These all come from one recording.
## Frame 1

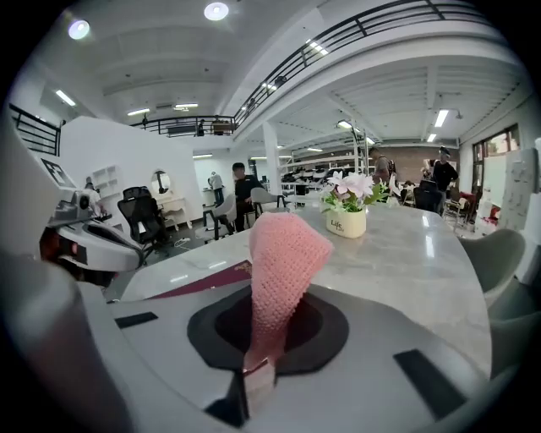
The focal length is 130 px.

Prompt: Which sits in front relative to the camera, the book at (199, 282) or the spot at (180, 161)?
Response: The book at (199, 282)

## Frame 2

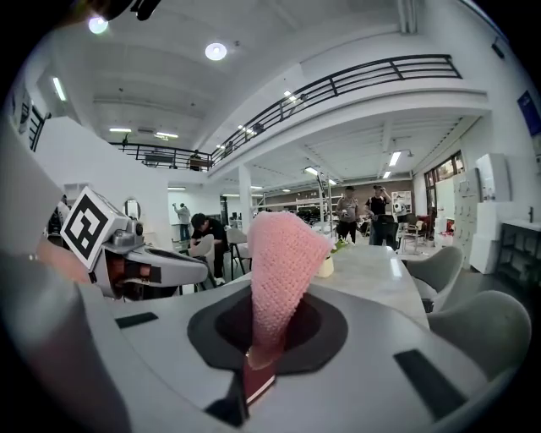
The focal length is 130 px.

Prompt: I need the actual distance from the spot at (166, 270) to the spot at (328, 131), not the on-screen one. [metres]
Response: Roughly 2.71 m

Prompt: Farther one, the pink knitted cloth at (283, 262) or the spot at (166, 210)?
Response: The spot at (166, 210)

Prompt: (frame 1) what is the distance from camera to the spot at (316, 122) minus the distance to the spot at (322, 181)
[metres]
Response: Roughly 1.20 m

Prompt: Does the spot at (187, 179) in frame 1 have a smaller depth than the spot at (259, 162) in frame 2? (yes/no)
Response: Yes

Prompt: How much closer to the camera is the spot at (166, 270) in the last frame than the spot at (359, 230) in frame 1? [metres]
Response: 0.23 m

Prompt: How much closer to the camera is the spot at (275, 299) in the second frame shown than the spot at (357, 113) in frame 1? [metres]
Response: 2.50 m

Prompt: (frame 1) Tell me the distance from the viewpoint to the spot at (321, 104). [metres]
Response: Roughly 2.36 m

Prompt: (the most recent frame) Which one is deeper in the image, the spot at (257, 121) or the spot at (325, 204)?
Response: The spot at (257, 121)

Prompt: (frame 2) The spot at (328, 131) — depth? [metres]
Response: Roughly 2.00 m

